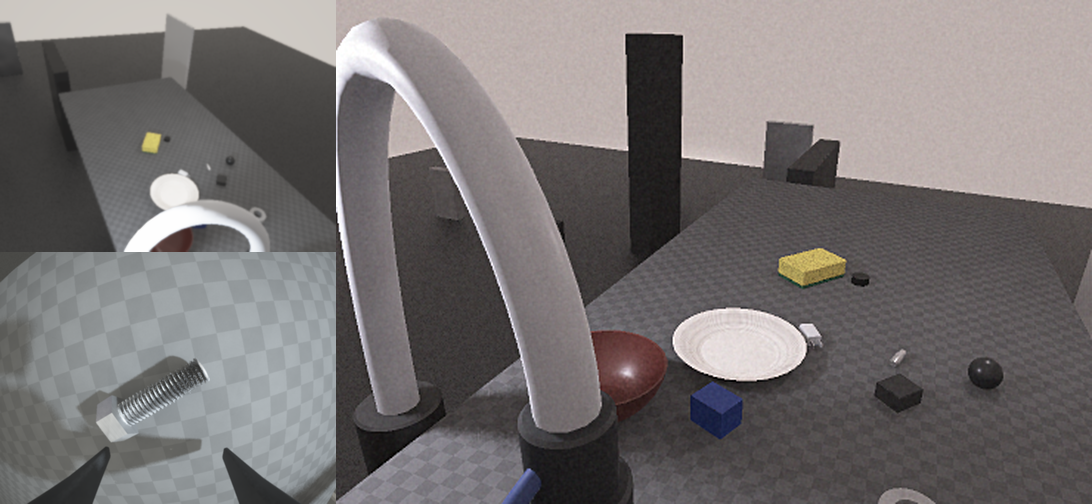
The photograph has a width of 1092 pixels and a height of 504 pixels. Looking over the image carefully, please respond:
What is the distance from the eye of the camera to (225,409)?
10.7cm

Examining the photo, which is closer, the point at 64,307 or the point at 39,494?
the point at 64,307

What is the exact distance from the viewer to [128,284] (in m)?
0.093

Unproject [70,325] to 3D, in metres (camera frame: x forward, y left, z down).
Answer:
(0.098, 0.069, -0.037)

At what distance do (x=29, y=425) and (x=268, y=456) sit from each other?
223 millimetres

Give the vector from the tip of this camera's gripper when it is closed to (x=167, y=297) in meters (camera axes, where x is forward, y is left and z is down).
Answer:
(-0.002, -0.001, -0.100)

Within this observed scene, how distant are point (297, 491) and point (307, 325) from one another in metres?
0.201

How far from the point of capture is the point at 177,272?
0.092 m

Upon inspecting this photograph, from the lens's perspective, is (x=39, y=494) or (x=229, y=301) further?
(x=39, y=494)

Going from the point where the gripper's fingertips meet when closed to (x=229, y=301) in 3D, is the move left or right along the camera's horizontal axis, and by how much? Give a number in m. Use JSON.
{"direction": "right", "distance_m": 0.042}

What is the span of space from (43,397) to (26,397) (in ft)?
0.082

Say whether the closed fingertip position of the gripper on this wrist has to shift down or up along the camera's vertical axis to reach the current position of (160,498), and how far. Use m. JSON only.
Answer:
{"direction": "down", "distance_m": 0.062}

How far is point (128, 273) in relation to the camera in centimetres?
9.2

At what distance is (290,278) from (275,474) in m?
0.182

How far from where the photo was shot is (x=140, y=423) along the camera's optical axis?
0.109 meters

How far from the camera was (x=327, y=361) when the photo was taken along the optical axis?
101 millimetres

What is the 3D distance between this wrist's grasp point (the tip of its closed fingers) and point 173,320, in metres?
0.085

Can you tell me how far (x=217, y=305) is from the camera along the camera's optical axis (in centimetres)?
9.5

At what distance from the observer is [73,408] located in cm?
10.8

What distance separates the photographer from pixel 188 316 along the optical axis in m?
0.097

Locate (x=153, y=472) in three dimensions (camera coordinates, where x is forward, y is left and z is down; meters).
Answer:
(0.117, 0.012, 0.077)

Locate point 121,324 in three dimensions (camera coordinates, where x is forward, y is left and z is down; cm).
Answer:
(9.8, 3.0, -3.4)

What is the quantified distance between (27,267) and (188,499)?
268mm

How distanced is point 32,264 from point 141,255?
4.25 inches
